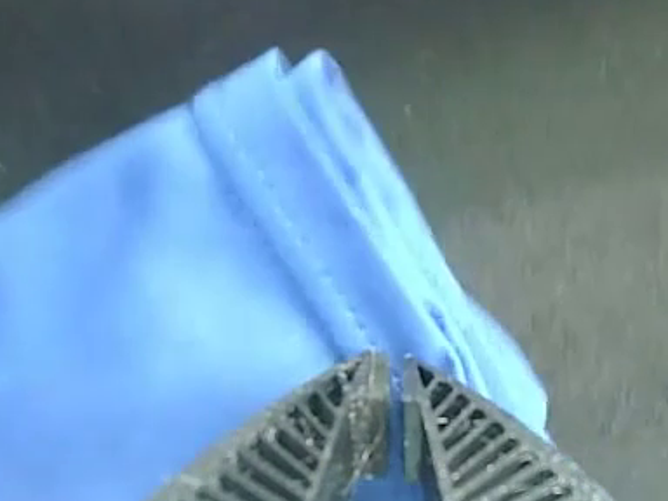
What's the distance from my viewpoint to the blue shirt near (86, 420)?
Depth: 13.2 centimeters.

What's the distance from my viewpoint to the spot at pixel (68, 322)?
Depth: 13.6 centimeters.

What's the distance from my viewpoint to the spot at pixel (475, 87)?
Depth: 20.9 centimeters.

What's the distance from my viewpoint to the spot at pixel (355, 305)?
Depth: 13.1 centimeters.

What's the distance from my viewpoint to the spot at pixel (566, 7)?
Depth: 22.3 centimeters.

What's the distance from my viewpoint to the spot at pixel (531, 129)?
Depth: 20.4 centimeters.

